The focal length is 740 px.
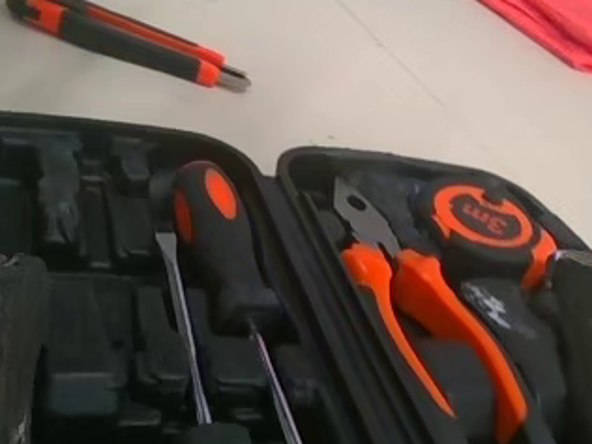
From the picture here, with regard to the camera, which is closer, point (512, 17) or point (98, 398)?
point (98, 398)

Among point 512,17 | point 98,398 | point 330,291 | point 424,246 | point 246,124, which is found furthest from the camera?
point 512,17

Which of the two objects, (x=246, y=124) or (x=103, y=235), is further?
(x=246, y=124)

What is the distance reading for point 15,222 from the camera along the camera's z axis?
265mm

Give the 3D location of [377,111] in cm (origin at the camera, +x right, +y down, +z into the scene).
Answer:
(5.2, -7.2, 48.4)

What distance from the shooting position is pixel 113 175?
298 millimetres

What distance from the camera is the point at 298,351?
24.0 cm

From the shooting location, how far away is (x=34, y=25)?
0.427 metres

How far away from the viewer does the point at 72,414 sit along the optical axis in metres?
0.200

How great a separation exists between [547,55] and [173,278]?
590 millimetres

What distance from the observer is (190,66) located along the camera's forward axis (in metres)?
0.429

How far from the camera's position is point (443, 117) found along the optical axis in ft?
1.679

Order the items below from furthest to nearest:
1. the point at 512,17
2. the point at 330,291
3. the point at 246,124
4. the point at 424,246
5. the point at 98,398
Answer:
the point at 512,17 → the point at 246,124 → the point at 424,246 → the point at 330,291 → the point at 98,398

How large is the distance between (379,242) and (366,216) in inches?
0.70

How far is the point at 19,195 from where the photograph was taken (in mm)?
277

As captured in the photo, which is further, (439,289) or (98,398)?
(439,289)

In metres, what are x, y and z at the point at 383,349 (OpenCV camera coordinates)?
(0.027, 0.041, 0.241)

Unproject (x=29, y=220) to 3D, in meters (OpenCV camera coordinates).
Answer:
(-0.099, -0.001, 0.268)

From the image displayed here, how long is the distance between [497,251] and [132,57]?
238mm

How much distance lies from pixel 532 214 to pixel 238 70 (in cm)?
19.2

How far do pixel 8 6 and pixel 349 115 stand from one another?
0.218m

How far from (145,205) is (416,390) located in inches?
5.04

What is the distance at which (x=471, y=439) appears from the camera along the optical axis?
9.56 inches
